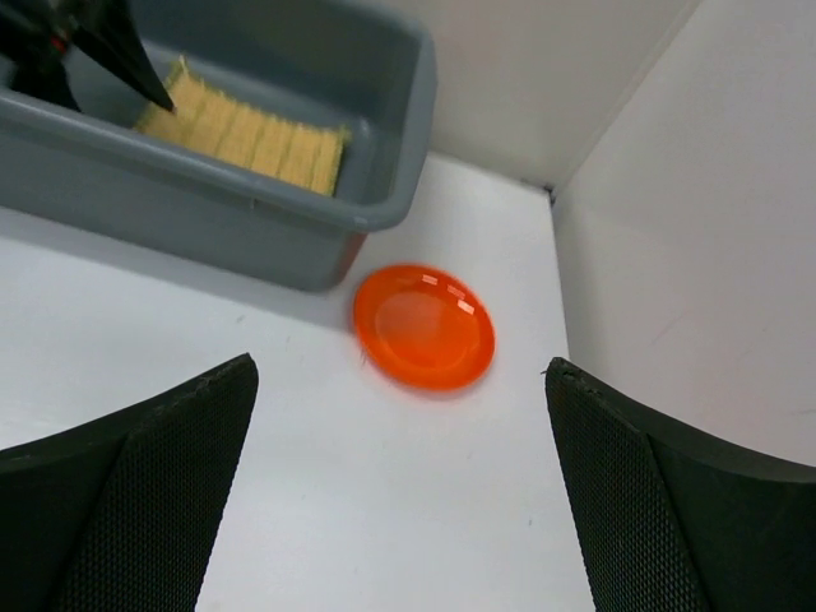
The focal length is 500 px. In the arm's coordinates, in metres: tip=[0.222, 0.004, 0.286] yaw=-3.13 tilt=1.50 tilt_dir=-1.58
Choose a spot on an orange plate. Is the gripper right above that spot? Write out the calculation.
Orange plate: at (423, 325)
Spot straight below the gripper: (298, 540)
Error right in the picture ≈ 0.097 m
Error up in the picture ≈ 0.209 m
Picture right, in the arm's axes = (cos(yaw), sin(yaw)) = (cos(-3.13), sin(-3.13)) = (-1.000, -0.012)
Picture up, in the arm's axes = (-sin(yaw), cos(yaw)) = (0.012, -1.000)
Move = error right × picture right + error up × picture up = 0.097 × (-1.000, -0.012) + 0.209 × (0.012, -1.000) = (-0.094, -0.210) m
Goal = tip + move = (0.222, 0.004) + (-0.094, -0.210) = (0.128, -0.206) m
Length of the move = √((-0.094)² + (-0.210)²) = 0.230 m
Lined up (within 0.02 m)? 0.230 ≥ 0.02, so no
